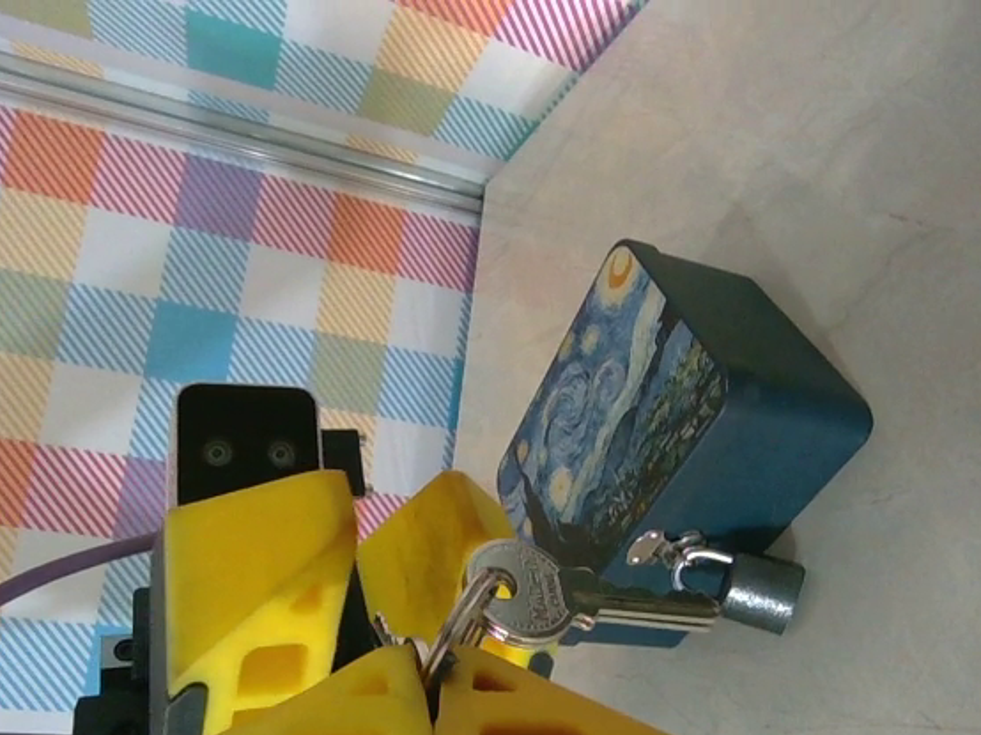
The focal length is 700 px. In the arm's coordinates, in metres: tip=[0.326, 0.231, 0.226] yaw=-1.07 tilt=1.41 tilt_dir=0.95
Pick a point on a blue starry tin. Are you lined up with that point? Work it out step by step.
Blue starry tin: at (661, 408)
Going straight down, the gripper lands: right of the picture
Error right in the picture ≈ -0.091 m
Error up in the picture ≈ 0.150 m
Picture right, in the arm's axes = (cos(yaw), sin(yaw)) = (cos(-1.07), sin(-1.07)) = (0.480, -0.877)
Picture up, in the arm's axes = (-sin(yaw), cos(yaw)) = (0.877, 0.480)
Move = error right · picture right + error up · picture up = -0.091 · (0.480, -0.877) + 0.150 · (0.877, 0.480) = (0.088, 0.152) m
Target = tip + move = (0.326, 0.231) + (0.088, 0.152) = (0.414, 0.383) m
Distance to move = √(0.088² + 0.152²) = 0.176 m
Lined up (within 0.02 m)? 0.176 ≥ 0.02, so no
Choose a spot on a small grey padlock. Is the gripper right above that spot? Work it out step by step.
Small grey padlock: at (755, 594)
Going straight down, the gripper lands: right of the picture
Error right in the picture ≈ -0.125 m
Error up in the picture ≈ 0.090 m
Picture right, in the arm's axes = (cos(yaw), sin(yaw)) = (cos(-1.07), sin(-1.07)) = (0.480, -0.877)
Picture up, in the arm's axes = (-sin(yaw), cos(yaw)) = (0.877, 0.480)
Move = error right · picture right + error up · picture up = -0.125 · (0.480, -0.877) + 0.090 · (0.877, 0.480) = (0.019, 0.153) m
Target = tip + move = (0.326, 0.231) + (0.019, 0.153) = (0.345, 0.384) m
Distance to move = √(0.019² + 0.153²) = 0.154 m
Lined up (within 0.02 m)? 0.154 ≥ 0.02, so no
